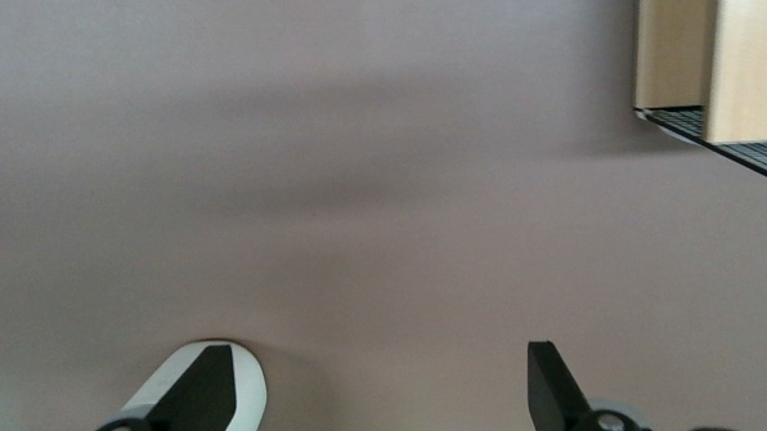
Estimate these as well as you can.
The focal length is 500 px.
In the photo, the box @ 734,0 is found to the right of the gripper.
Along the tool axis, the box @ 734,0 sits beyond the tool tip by 8.0 in.
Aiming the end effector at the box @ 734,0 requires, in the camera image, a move up.
